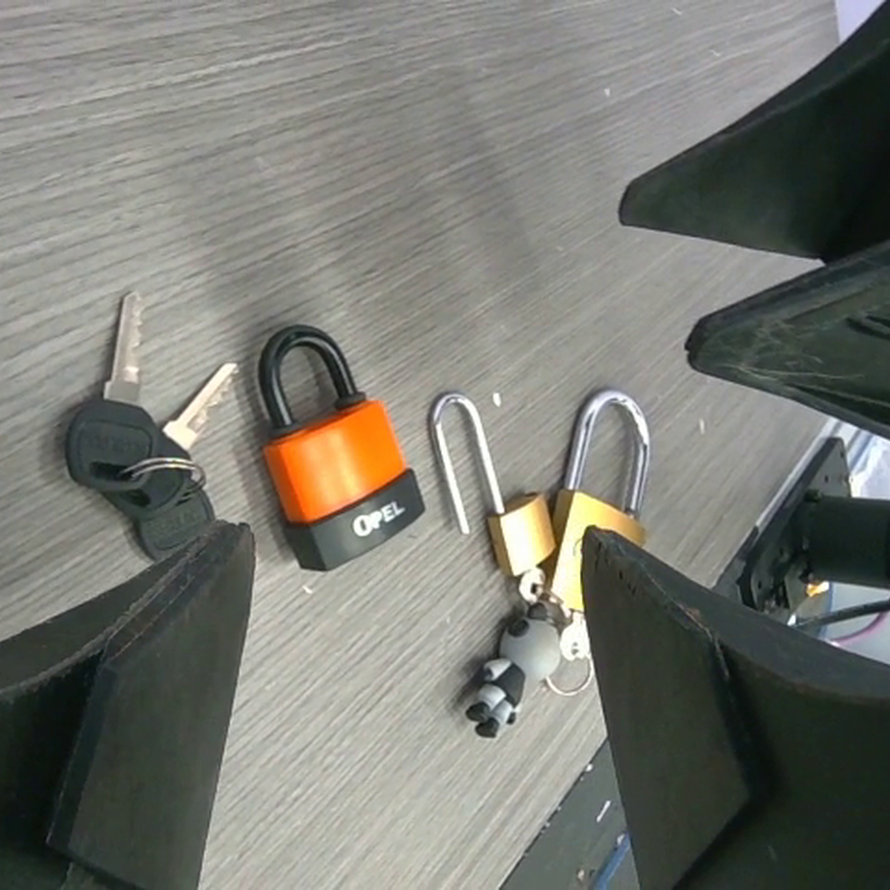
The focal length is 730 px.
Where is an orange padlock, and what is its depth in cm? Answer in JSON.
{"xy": [336, 464], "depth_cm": 22.1}
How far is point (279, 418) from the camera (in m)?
0.219
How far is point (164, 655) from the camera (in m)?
0.096
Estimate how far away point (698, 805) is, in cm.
8.7
